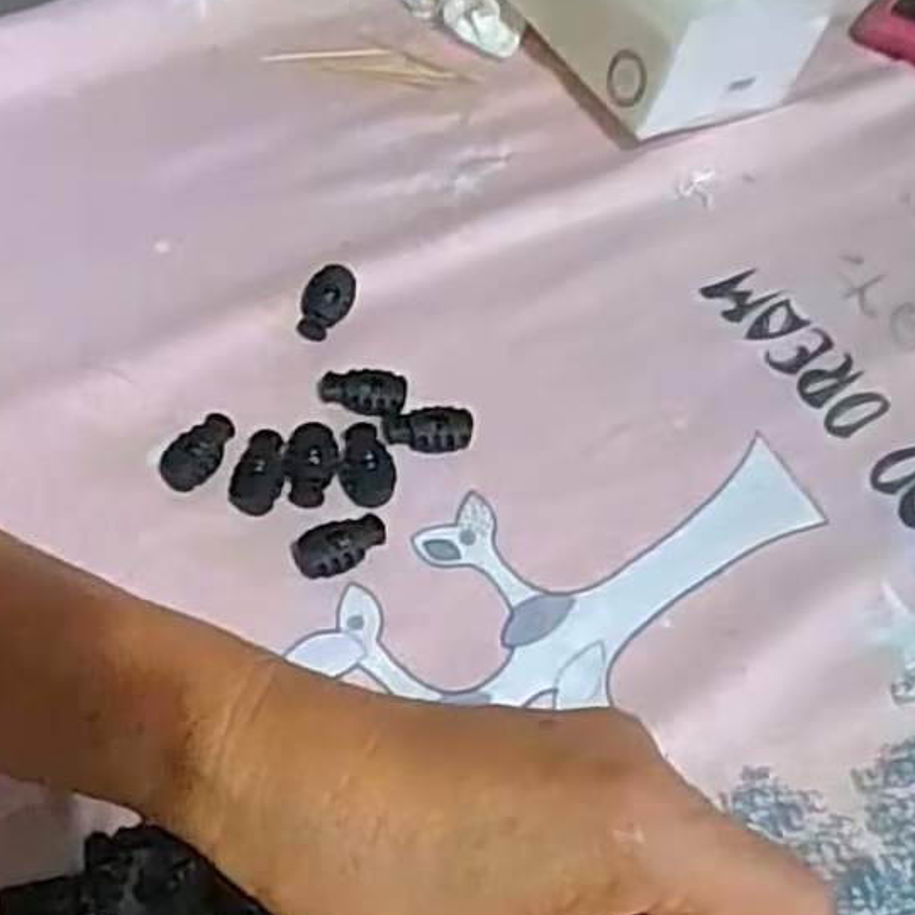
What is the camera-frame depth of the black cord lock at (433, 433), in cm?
37.4
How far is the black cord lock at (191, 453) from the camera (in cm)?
36.4
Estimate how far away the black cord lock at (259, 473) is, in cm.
36.2
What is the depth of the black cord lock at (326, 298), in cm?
40.3
